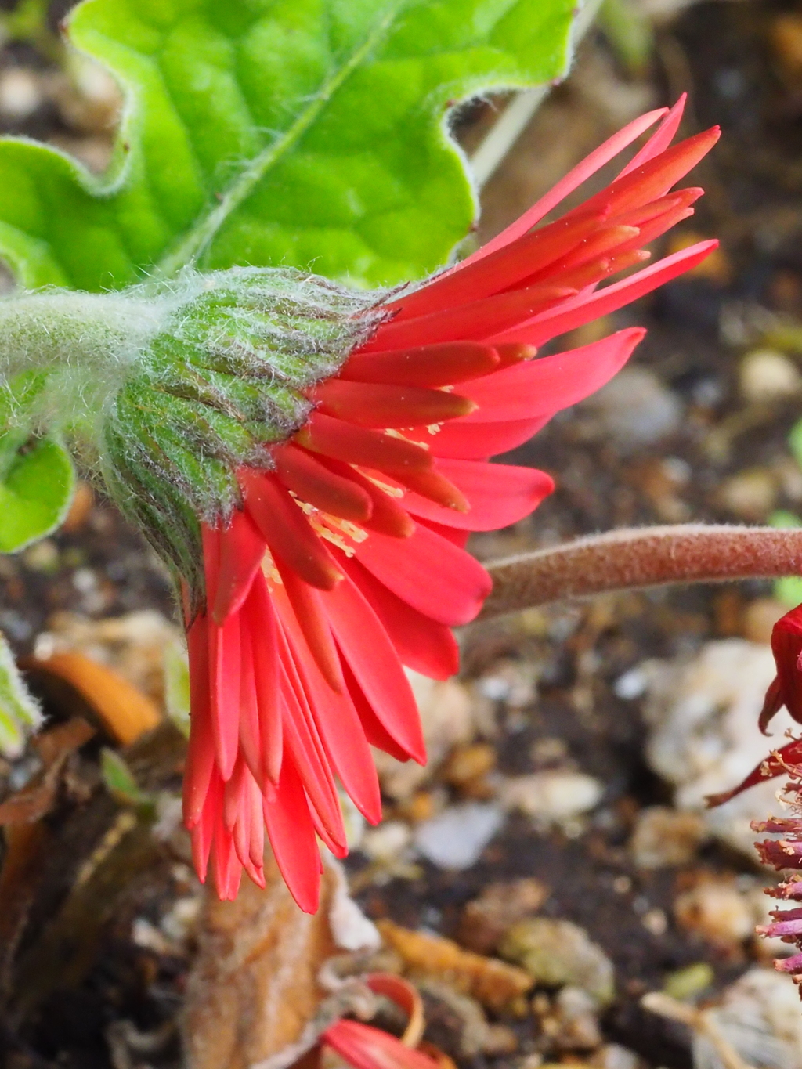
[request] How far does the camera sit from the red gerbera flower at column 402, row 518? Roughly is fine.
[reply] Roughly 15 cm.
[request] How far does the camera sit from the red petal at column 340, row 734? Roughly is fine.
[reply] The camera is 16 cm from the red petal at column 340, row 734.
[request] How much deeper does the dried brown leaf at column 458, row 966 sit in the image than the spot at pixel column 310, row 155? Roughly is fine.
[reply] Estimated 3 cm.
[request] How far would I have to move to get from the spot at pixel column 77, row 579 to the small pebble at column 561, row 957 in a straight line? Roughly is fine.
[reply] About 9 cm, straight-line.
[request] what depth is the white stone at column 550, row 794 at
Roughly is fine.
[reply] The depth is 26 cm.
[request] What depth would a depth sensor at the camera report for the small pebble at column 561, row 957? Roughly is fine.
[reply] About 24 cm from the camera.
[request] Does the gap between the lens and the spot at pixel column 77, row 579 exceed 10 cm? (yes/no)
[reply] Yes
